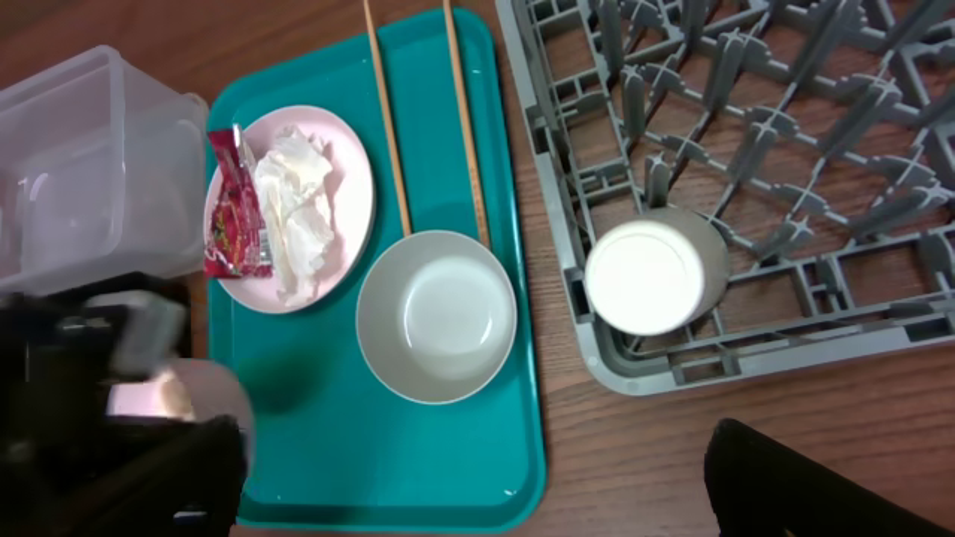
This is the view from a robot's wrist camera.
Input: Could the gripper sweep through the whole right half of the photo and hit the red-and-white wrapper?
Output: No.
Input: Is the left half of the image free of the red-and-white wrapper?
Output: No.
